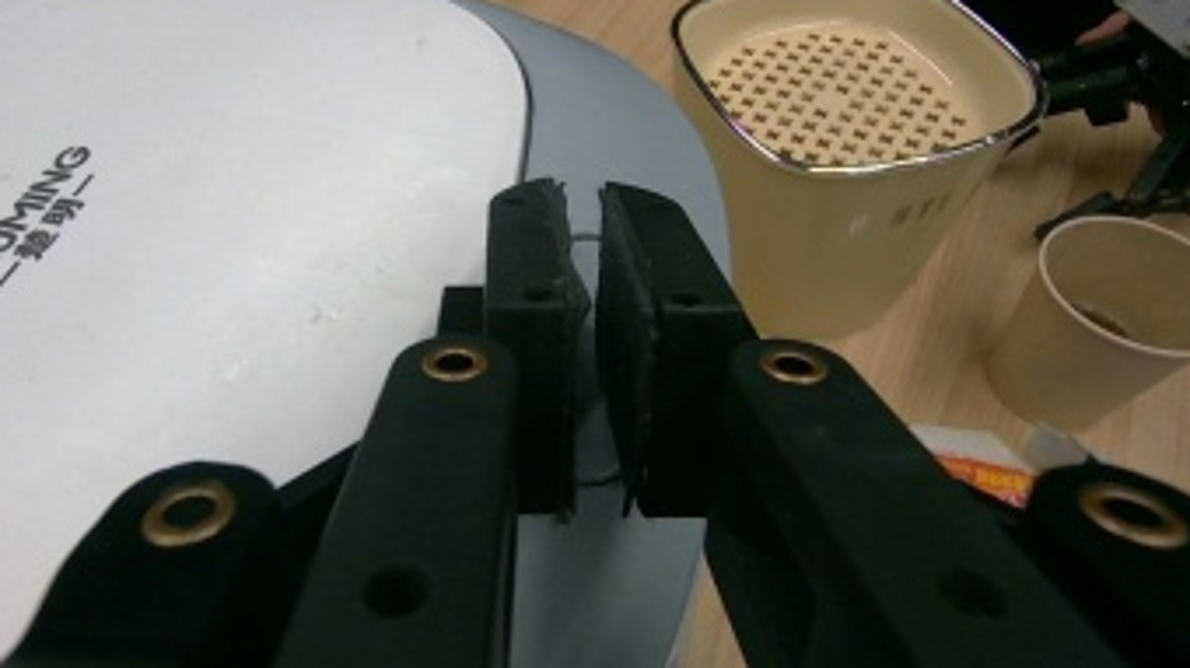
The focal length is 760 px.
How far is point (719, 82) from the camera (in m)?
0.377
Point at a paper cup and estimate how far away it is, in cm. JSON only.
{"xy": [1125, 316], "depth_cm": 35.1}
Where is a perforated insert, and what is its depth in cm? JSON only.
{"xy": [848, 113], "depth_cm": 35.6}
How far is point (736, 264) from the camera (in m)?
0.374
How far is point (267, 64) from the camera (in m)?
0.152
